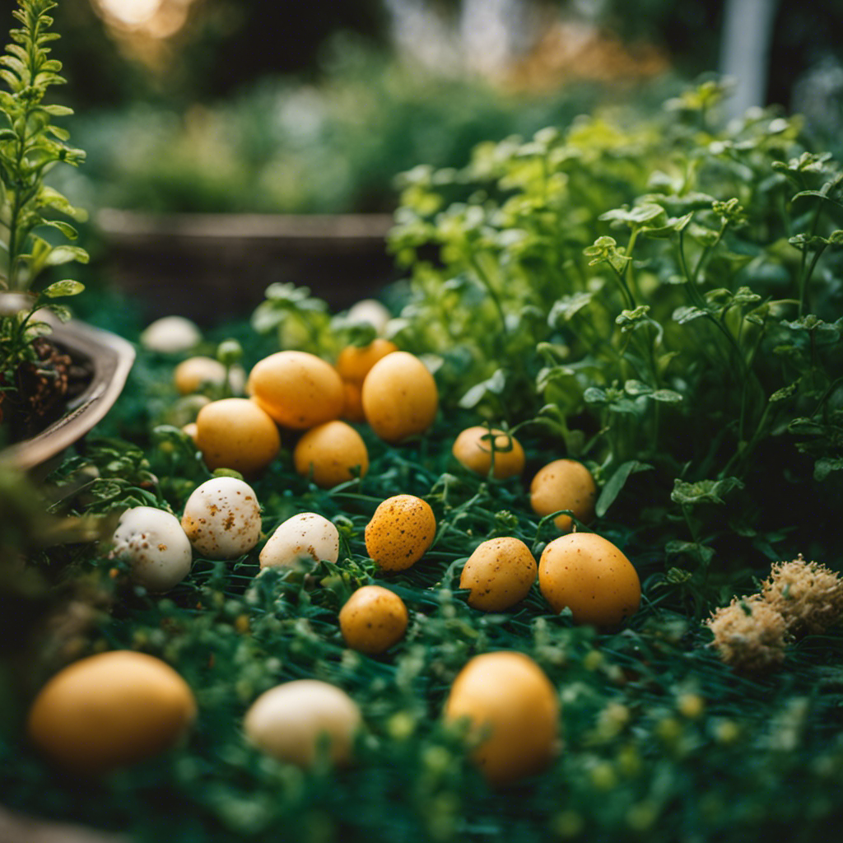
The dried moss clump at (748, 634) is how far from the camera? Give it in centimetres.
It's about 40.5 cm away.
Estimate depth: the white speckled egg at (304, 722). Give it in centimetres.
34.8 cm, roughly.
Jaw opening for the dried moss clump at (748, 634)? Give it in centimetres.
3.5 cm or so.
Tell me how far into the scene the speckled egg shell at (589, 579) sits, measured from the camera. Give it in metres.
Estimated at 0.430 m.
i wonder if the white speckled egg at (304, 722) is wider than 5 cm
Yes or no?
No.
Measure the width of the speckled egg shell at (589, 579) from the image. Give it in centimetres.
Something like 3.9 cm.
